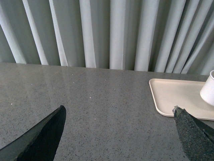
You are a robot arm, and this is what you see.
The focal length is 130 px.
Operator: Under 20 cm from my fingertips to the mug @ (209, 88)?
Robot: nope
